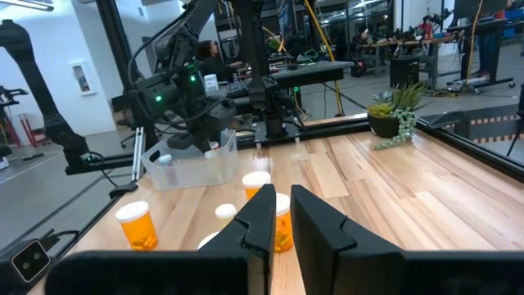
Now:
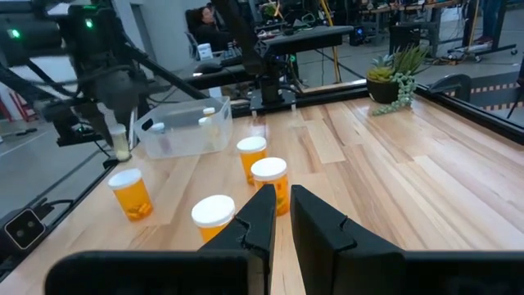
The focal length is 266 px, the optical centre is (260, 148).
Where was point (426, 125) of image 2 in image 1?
[427, 161]
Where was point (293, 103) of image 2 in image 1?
[297, 136]
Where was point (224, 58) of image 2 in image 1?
[230, 91]
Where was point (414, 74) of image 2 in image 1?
[414, 110]
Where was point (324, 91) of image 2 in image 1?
[327, 124]
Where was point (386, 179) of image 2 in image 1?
[389, 215]
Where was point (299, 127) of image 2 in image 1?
[302, 160]
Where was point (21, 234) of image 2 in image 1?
[27, 267]
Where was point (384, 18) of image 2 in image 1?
[384, 51]
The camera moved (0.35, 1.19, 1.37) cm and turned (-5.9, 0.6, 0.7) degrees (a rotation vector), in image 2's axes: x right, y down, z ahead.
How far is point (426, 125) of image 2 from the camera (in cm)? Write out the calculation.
Same point in image 1: (427, 161)
Lens distortion: small
With the camera's turn undone = (427, 161) rotated by (5.9, -0.6, -0.7) degrees = (423, 132)
Shift in y = 132 − 125 = 7 px, too small to triangulate
Estimated depth ≈ 51.6 cm
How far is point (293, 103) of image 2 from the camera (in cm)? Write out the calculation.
Same point in image 1: (297, 136)
Lens distortion: small
With the camera's turn undone = (297, 136) rotated by (5.9, -0.6, -0.7) degrees = (294, 108)
Shift in y = 108 − 103 = 5 px, too small to triangulate
Estimated depth ≈ 72.9 cm
